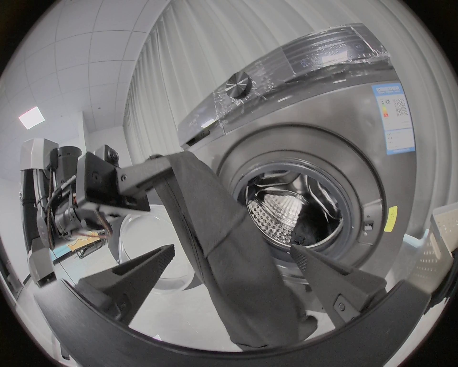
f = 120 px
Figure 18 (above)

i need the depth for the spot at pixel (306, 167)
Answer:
I'd estimate 0.211 metres.
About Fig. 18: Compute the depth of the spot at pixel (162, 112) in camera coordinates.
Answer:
Around 1.204 metres.
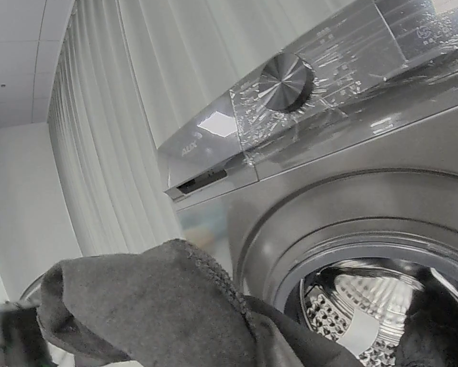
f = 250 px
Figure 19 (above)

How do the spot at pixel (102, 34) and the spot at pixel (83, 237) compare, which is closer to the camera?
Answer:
The spot at pixel (102, 34) is nearer the lens.
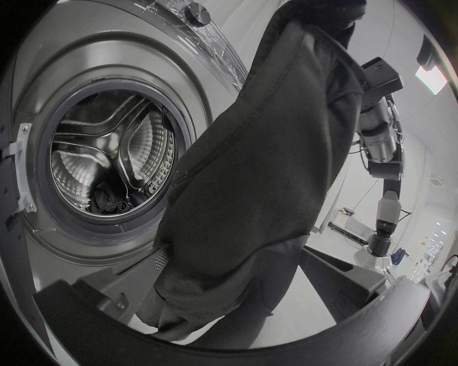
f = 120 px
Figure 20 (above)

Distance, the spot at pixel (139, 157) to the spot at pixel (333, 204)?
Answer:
I get 2.192 metres.
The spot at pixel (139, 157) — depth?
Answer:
The spot at pixel (139, 157) sits about 0.459 metres away.
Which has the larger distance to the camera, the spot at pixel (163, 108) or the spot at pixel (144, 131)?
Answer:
The spot at pixel (144, 131) is farther.
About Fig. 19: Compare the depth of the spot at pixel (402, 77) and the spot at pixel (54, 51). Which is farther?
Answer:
The spot at pixel (54, 51) is the more distant one.
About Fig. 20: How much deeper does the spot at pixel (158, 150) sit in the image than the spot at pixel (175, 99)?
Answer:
0.324 metres farther.
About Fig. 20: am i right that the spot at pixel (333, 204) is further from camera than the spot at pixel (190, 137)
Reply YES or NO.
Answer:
YES.
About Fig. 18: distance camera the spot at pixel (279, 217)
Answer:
It's roughly 0.604 metres from the lens.
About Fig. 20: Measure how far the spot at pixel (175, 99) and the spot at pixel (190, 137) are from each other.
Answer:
approx 0.092 metres
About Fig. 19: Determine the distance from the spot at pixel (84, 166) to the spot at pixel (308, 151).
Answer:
Estimated: 2.553 metres.
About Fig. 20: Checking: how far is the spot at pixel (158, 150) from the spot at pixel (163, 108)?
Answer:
0.382 metres
